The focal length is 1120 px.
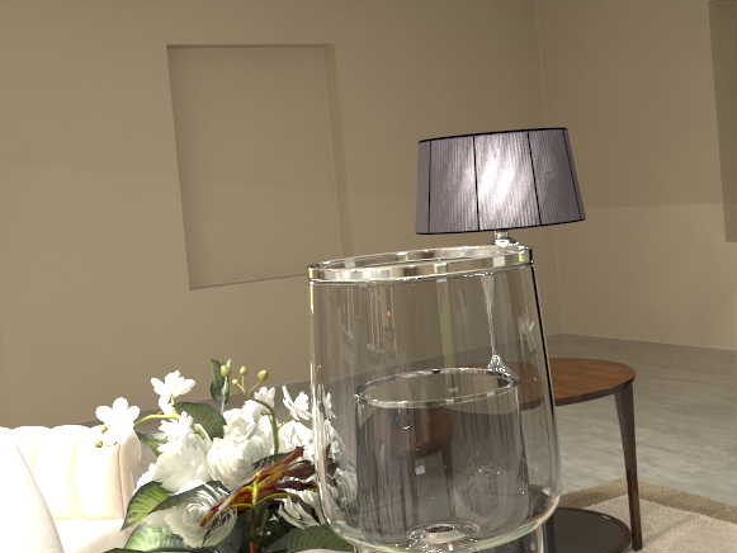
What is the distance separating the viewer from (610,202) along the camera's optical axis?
22.7 feet

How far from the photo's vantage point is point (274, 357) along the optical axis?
6.45 meters

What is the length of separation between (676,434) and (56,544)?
3.06 m

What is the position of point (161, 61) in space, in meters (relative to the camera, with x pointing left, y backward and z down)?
(1.11, -6.08, -1.16)

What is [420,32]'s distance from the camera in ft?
22.6

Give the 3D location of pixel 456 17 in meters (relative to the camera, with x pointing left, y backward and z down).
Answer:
(-0.55, -7.01, -1.64)

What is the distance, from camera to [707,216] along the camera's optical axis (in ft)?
20.5

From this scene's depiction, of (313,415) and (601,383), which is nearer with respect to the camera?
(313,415)

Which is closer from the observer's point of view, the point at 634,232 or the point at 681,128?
the point at 681,128

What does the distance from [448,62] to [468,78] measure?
0.57ft

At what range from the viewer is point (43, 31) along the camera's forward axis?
5.76 meters

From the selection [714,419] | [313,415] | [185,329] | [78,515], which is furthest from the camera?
[185,329]

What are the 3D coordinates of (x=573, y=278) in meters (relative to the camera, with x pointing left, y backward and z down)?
(-1.35, -7.33, 0.01)

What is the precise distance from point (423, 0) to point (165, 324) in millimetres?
2543

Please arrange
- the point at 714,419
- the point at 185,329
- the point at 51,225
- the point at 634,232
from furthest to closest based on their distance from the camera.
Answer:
the point at 634,232 > the point at 185,329 > the point at 51,225 > the point at 714,419

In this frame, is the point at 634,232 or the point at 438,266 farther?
the point at 634,232

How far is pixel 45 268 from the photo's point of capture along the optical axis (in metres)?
5.80

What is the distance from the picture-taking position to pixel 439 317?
1.05 metres

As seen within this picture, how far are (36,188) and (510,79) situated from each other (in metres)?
3.10

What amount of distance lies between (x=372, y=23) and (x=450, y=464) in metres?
5.91

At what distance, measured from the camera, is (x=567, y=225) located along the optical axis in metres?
7.32

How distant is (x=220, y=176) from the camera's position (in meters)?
6.41

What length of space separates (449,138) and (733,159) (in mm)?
3745
